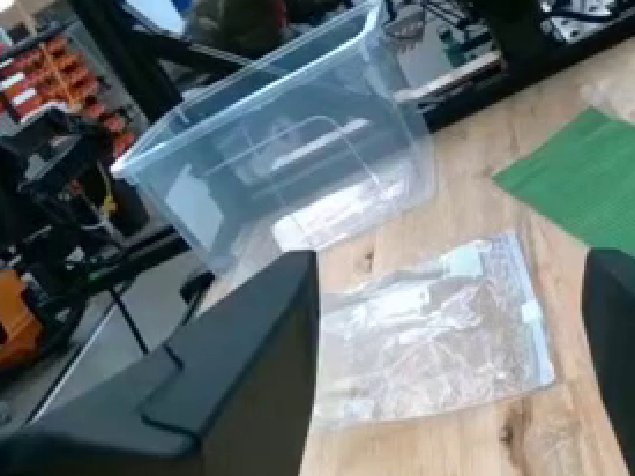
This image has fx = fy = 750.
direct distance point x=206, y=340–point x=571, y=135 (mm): 521
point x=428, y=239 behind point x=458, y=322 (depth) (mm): 106
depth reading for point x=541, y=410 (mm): 341
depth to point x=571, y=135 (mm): 548
